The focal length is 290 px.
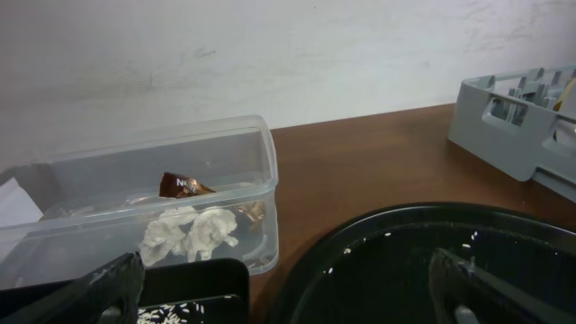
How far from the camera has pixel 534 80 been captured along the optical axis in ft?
1.72

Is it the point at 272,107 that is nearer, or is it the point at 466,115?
the point at 466,115

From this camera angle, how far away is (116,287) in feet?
0.26

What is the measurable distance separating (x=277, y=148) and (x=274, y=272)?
28.7 centimetres

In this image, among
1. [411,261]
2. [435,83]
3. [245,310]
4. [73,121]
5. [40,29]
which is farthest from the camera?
[435,83]

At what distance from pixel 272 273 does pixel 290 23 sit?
1.449 ft

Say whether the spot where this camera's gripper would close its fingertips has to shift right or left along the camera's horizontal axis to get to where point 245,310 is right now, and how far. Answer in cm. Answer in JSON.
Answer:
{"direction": "left", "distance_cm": 3.9}

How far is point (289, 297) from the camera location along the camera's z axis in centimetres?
26.4

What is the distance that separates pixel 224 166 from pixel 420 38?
18.70 inches

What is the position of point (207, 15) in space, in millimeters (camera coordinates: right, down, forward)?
(-143, -259, 511)

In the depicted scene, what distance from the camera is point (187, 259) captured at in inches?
11.94

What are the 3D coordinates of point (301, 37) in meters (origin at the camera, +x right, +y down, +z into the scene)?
(0.025, -0.239, 0.555)

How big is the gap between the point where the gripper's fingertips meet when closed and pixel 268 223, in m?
0.24

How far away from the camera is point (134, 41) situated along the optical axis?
1.673 feet

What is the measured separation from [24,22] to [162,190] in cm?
37.3

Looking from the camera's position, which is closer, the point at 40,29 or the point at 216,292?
the point at 216,292

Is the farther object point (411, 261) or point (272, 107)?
point (272, 107)

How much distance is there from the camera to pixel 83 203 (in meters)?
0.45

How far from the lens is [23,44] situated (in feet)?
1.58

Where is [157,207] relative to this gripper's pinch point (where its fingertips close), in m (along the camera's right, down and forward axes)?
(-0.110, 0.004, 0.152)

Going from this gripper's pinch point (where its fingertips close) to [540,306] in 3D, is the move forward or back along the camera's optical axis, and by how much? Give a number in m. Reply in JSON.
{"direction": "back", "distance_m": 0.036}

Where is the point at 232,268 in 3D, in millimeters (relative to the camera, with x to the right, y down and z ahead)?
(-52, 99, 272)

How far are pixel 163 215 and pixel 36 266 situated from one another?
149 mm

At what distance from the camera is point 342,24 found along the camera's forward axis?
0.56m

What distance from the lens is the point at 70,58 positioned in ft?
1.65

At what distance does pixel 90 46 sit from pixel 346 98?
1.606ft

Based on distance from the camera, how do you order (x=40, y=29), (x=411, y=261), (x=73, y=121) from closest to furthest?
(x=411, y=261), (x=40, y=29), (x=73, y=121)
